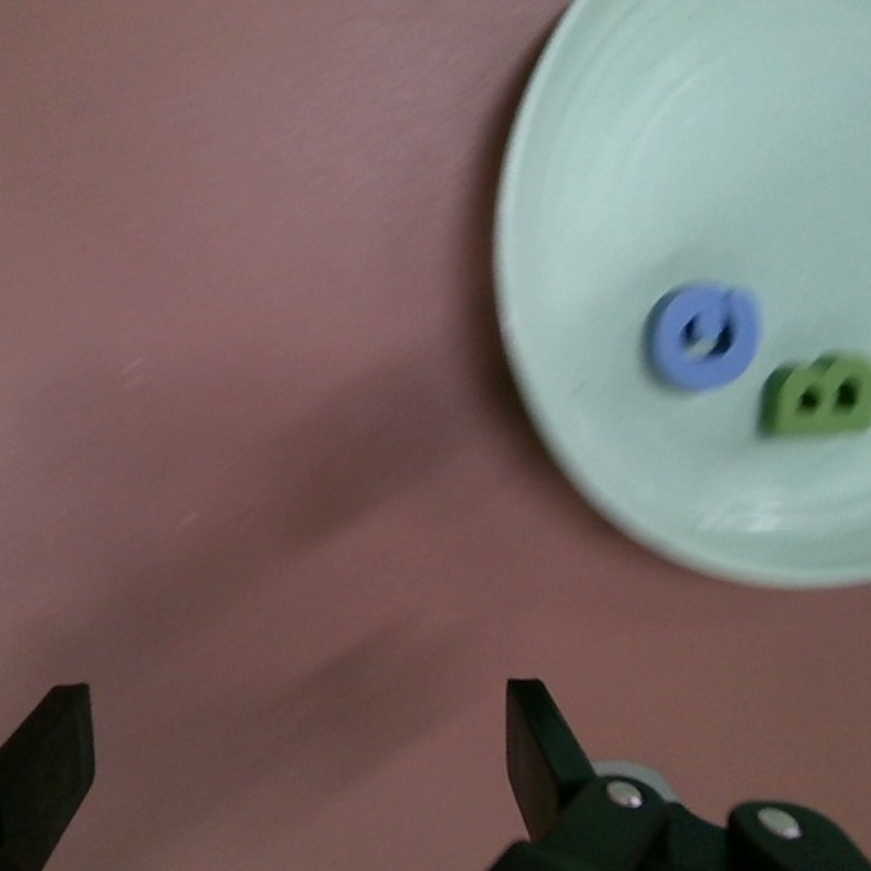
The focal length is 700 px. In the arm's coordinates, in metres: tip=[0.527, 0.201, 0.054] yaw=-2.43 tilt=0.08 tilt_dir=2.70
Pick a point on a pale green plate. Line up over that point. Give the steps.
Pale green plate: at (616, 454)
Going straight down, the gripper lands at: (302, 589)
Gap right in the picture ≈ 0.094 m
Gap up in the picture ≈ 0.045 m
Picture right, in the arm's axes = (cos(yaw), sin(yaw)) = (cos(-2.43), sin(-2.43)) = (-0.757, -0.653)
Picture up, in the arm's axes = (-sin(yaw), cos(yaw)) = (0.653, -0.757)
Move = gap right × picture right + gap up × picture up = 0.094 × (-0.757, -0.653) + 0.045 × (0.653, -0.757) = (-0.042, -0.095) m
Target = tip + move = (0.527, 0.201) + (-0.042, -0.095) = (0.485, 0.106) m
Length of the move = √((-0.042)² + (-0.095)²) = 0.104 m
Lined up before the move (within 0.02 m)? 0.104 ≥ 0.02, so no
